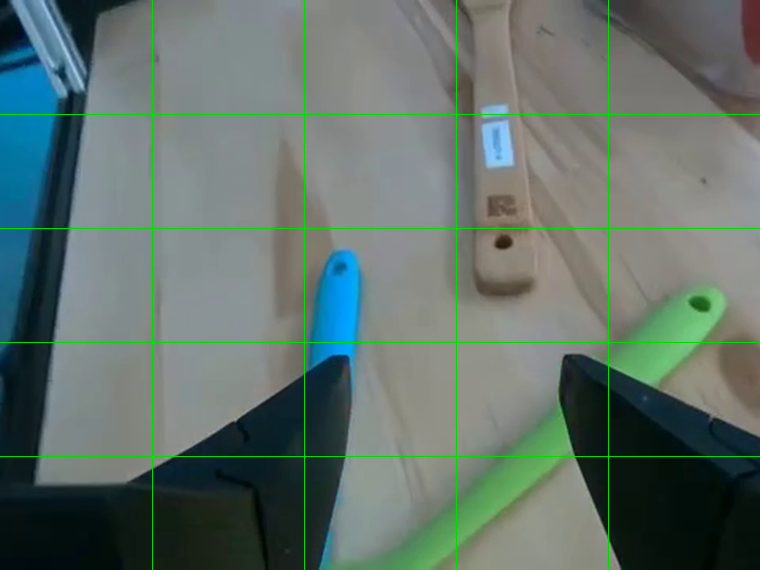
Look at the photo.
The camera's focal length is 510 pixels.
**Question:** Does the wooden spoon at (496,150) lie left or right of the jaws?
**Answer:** Right

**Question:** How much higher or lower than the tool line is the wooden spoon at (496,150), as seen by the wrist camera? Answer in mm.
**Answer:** Up: 31 millimeters

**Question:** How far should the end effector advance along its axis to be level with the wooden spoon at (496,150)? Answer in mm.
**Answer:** About 140 millimeters

